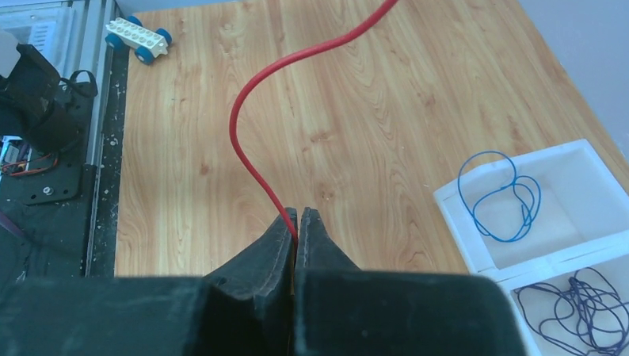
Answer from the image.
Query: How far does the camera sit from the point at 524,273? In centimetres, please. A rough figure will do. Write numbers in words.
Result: thirty-four centimetres
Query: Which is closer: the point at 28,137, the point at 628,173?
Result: the point at 28,137
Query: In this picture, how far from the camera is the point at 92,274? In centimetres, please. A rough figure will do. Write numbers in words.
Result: forty-one centimetres
